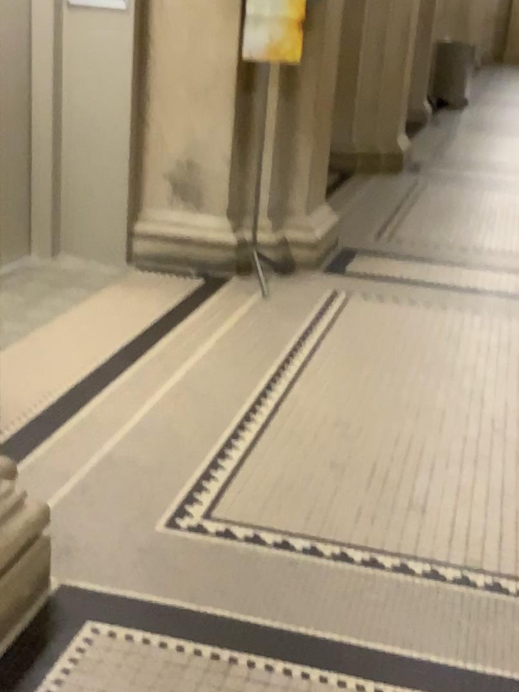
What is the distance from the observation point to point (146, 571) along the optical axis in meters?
2.58

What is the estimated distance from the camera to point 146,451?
3244mm

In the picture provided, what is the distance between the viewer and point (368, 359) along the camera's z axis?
4203 millimetres

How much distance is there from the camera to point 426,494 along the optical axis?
10.2ft

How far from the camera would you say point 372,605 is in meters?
2.51

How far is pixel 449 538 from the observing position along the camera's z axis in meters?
2.86

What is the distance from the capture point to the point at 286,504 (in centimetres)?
298

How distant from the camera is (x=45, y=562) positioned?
2.51 metres
